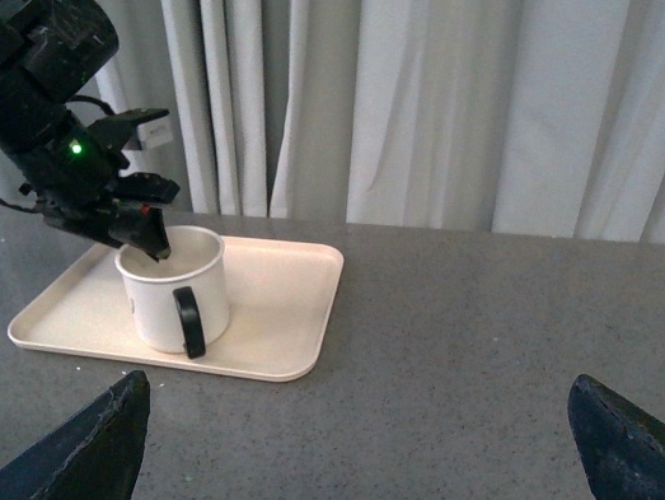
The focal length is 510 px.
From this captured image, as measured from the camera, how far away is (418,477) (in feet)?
1.143

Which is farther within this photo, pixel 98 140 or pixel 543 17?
pixel 543 17

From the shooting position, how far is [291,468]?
354 mm

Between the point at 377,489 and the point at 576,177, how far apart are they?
0.433 metres

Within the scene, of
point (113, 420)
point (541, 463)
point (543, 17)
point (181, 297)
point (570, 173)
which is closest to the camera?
point (113, 420)

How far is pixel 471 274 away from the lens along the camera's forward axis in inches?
22.91

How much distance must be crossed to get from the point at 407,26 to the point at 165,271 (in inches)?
13.64

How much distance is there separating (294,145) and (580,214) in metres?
0.363

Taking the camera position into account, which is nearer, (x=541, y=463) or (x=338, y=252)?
(x=541, y=463)

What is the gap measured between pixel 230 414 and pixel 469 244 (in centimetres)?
37.9

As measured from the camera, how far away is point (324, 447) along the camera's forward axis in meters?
0.371

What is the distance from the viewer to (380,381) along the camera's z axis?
1.412 ft

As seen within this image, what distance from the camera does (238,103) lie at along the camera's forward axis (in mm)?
626

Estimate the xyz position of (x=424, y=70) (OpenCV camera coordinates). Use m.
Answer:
(0.098, -0.193, 0.556)

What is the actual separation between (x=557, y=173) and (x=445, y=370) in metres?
0.297

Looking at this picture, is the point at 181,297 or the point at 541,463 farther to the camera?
the point at 181,297

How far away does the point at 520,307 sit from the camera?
52.5 centimetres

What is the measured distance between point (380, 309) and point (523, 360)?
143 millimetres

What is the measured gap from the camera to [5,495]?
0.063 meters

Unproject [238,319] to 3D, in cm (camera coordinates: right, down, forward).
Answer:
(-9.4, 7.0, 50.2)

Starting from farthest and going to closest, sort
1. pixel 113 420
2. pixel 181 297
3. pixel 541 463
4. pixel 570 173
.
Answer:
pixel 570 173, pixel 181 297, pixel 541 463, pixel 113 420

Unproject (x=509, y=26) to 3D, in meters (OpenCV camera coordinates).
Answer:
(0.186, -0.236, 0.548)

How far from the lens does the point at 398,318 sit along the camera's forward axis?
505 millimetres
